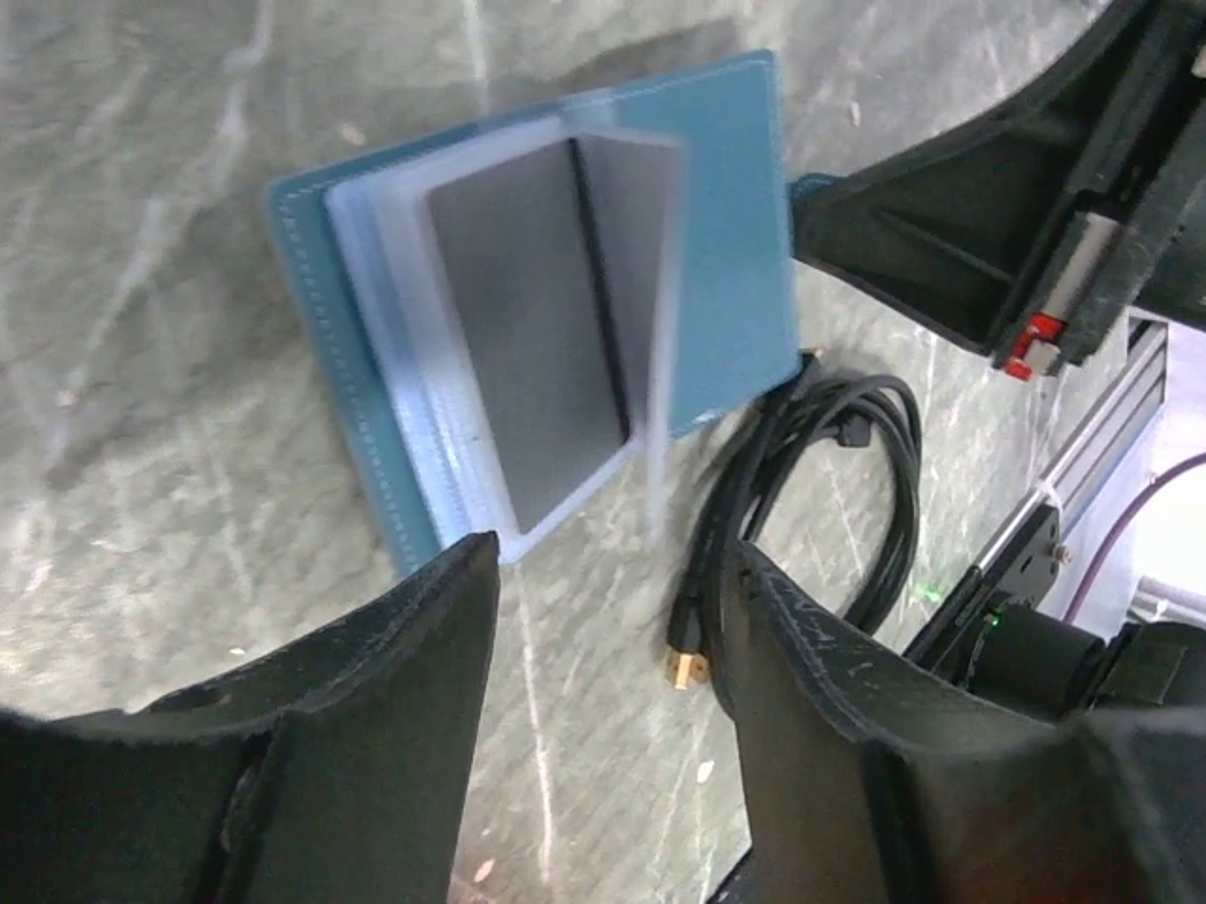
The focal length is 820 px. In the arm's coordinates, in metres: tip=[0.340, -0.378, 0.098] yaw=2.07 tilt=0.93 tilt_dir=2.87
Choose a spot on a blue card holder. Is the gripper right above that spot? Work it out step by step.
Blue card holder: pixel (707, 104)
Spot straight below the gripper: (423, 469)
Offset right in the image ≈ 0.086 m
Offset up in the image ≈ 0.091 m
Image right, in the arm's axes = (cos(yaw), sin(yaw)) = (cos(2.07), sin(2.07)) = (-0.479, 0.878)
Image up, in the arm's axes = (-sin(yaw), cos(yaw)) = (-0.878, -0.479)
Move = offset right × image right + offset up × image up = 0.086 × (-0.479, 0.878) + 0.091 × (-0.878, -0.479) = (-0.121, 0.032) m
New position = tip + move = (0.340, -0.378) + (-0.121, 0.032) = (0.219, -0.346) m
Distance to move = √((-0.121)² + 0.032²) = 0.125 m
Lined up (within 0.02 m)? 0.125 ≥ 0.02, so no
